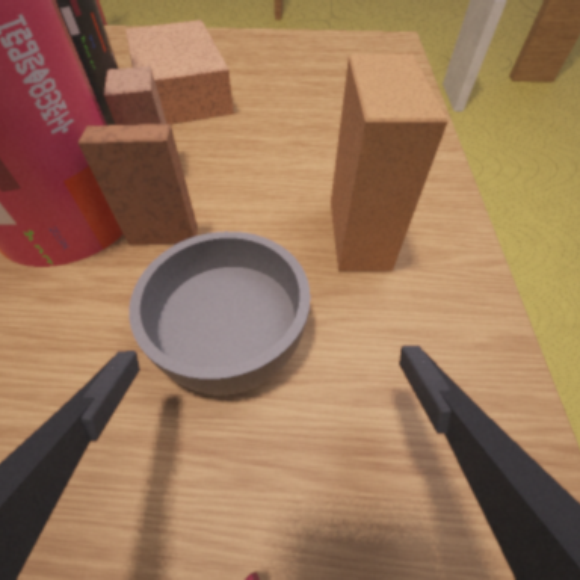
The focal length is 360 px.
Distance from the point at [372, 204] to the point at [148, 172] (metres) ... 0.102
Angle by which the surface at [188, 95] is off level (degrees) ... 90
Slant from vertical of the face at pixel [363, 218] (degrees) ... 0
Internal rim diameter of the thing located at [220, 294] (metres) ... 0.066
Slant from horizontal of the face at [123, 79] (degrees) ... 0
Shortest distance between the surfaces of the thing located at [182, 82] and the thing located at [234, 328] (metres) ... 0.155
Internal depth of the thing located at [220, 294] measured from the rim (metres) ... 0.019
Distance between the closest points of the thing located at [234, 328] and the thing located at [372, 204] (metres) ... 0.027
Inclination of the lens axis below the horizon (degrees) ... 53
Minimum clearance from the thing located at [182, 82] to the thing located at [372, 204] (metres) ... 0.130
